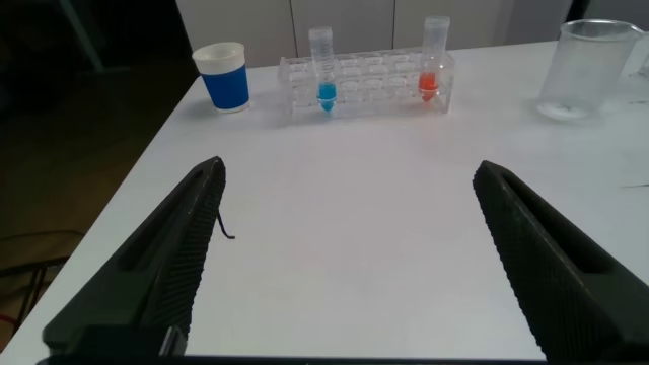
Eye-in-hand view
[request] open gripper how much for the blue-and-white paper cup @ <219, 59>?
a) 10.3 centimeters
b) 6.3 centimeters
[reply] b)
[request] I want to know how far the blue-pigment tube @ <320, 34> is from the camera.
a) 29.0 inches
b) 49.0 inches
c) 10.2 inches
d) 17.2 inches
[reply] d)
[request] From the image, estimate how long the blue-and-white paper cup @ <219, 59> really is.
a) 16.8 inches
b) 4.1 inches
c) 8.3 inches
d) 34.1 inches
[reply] b)
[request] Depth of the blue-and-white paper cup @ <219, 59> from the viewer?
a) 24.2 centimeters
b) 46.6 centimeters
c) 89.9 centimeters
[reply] b)
